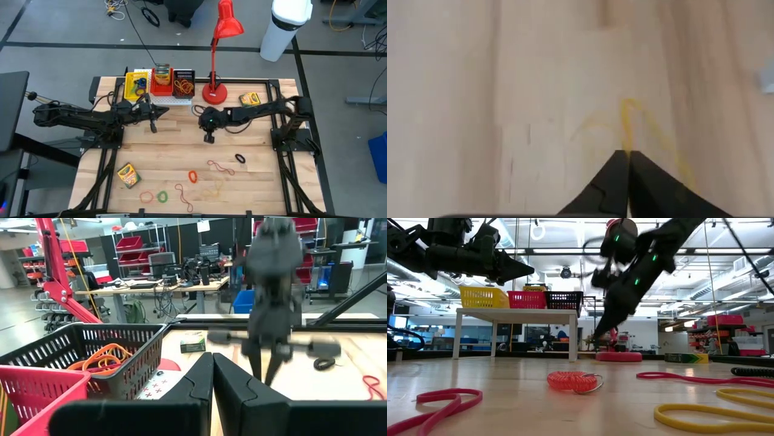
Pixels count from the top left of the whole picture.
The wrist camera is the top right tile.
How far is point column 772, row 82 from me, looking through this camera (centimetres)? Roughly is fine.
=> Close to 16 centimetres.
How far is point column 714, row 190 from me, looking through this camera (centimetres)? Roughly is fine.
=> Close to 15 centimetres.
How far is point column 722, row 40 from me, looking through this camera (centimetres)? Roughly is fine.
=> Close to 18 centimetres.
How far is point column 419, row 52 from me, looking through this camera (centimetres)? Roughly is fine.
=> Close to 19 centimetres.
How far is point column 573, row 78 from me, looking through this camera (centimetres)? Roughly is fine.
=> Close to 18 centimetres.
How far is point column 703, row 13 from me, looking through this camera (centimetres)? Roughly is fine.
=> Close to 19 centimetres.
